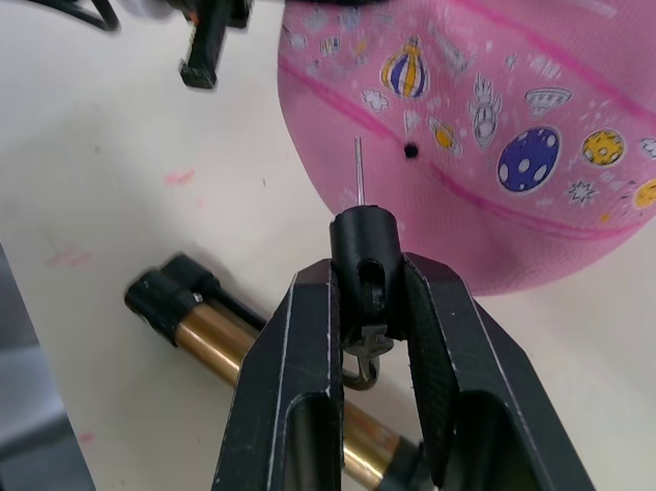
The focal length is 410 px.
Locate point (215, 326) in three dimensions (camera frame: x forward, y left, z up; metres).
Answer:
(0.219, 0.061, -0.044)

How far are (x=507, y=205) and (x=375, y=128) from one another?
6.2cm

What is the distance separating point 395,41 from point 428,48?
0.014 meters

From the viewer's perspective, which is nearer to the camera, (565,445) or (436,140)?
(565,445)

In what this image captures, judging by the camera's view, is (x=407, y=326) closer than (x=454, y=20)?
Yes

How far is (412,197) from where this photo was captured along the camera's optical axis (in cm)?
16.8

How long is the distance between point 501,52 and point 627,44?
39mm

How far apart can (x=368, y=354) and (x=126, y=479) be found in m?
0.198

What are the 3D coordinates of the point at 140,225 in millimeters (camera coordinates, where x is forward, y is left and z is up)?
(272, 125, 13)

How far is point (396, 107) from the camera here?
0.168 m

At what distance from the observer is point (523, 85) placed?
146 millimetres

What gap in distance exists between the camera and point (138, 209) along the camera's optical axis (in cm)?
27.6

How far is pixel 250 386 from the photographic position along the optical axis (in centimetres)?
6.1

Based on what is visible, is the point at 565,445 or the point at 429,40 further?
the point at 429,40

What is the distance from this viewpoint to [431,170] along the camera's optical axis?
165mm

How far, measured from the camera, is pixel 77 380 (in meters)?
0.243

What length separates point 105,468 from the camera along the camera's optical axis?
225mm

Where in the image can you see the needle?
(359, 172)
